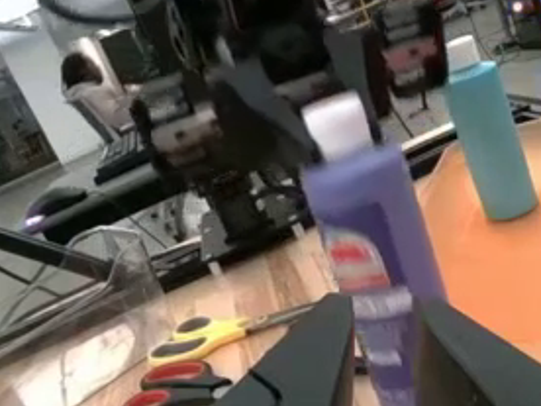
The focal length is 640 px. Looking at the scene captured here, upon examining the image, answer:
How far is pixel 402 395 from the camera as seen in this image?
0.300 m

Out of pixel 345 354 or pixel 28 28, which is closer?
pixel 345 354

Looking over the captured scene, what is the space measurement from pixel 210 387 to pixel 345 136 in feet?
0.949

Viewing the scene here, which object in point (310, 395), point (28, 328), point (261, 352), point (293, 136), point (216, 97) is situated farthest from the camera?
point (28, 328)

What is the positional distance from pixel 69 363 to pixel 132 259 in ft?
0.393

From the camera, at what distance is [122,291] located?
0.651m

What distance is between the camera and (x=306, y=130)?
300mm

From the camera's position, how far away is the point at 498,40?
5.010 metres

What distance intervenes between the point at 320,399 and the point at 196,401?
1.490ft

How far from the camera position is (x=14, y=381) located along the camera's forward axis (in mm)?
671

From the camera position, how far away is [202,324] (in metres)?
0.629

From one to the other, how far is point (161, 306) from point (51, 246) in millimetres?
174

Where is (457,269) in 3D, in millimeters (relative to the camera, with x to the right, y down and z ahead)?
(157, 56, 520)

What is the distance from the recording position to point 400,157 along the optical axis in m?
0.284

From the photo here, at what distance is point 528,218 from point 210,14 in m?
0.322

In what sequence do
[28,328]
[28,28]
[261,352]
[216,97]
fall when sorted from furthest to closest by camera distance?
1. [28,28]
2. [28,328]
3. [261,352]
4. [216,97]

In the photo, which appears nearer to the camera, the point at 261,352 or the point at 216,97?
the point at 216,97

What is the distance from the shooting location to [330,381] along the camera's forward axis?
7.3 cm

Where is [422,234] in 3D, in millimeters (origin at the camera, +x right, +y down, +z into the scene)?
(71, 15, 290)

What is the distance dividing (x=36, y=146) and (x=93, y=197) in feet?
12.369

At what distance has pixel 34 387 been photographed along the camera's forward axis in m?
0.652

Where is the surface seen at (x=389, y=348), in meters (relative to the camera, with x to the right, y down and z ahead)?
(0.055, 0.067, 0.291)
